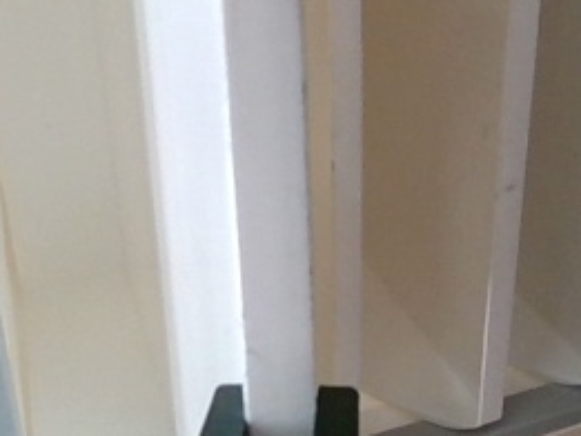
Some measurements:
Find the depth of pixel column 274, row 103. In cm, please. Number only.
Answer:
13.2
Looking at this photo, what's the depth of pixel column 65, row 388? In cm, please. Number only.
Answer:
30.9
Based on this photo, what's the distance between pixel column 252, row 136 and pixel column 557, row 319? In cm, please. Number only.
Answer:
31.9
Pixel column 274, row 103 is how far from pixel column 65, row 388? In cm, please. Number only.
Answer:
20.7
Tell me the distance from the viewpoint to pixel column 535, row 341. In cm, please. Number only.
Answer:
42.1
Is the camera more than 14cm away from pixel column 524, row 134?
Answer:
Yes
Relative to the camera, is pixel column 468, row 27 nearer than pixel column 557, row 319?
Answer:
Yes
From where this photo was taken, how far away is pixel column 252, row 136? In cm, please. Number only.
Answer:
13.3
